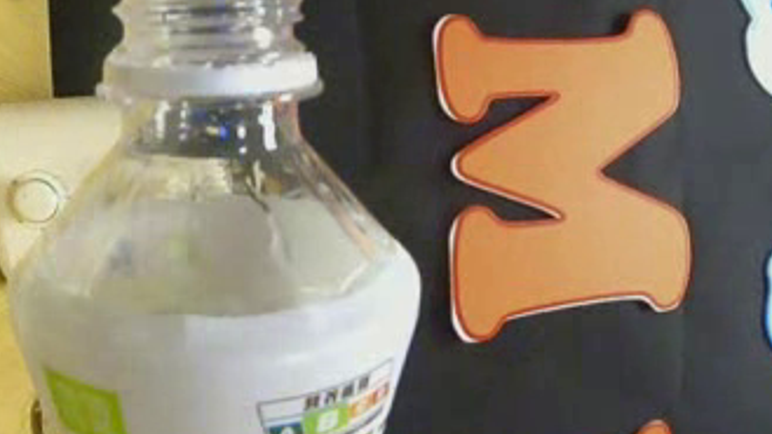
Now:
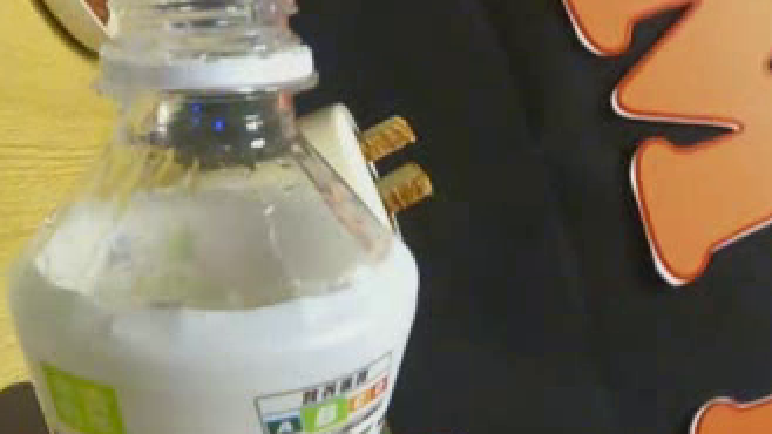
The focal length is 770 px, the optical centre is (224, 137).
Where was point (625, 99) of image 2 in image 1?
[464, 165]
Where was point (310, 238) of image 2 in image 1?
moved
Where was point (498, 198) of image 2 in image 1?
hidden
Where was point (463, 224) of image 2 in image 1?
hidden
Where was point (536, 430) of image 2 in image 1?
out of view
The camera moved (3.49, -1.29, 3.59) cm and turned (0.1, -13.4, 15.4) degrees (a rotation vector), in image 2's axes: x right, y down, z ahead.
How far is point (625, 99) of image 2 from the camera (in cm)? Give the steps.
Same point in image 1: (464, 165)
Lens distortion: too large to triangulate
Depth by eye: about 58.8 cm
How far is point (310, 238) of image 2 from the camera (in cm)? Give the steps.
Same point in image 1: it moved, so can't triangulate
Depth by eye: about 9.3 cm
